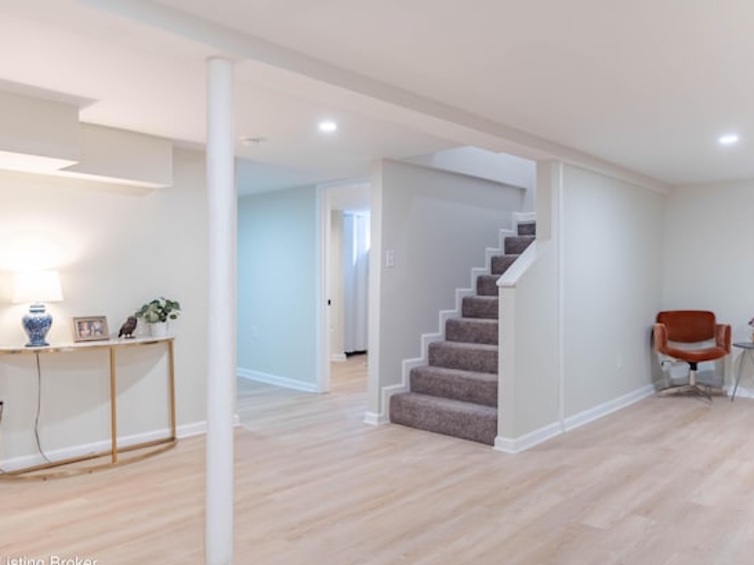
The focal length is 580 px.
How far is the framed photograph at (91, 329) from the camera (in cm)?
389.5
